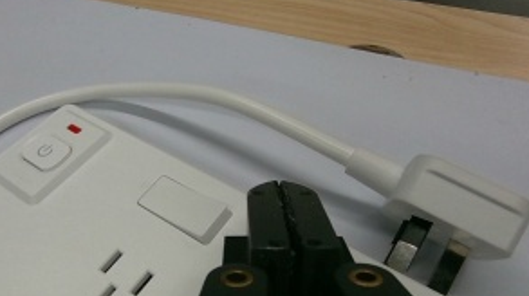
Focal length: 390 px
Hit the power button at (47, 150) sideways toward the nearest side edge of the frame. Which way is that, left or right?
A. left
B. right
A
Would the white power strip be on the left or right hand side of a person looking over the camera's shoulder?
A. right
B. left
B
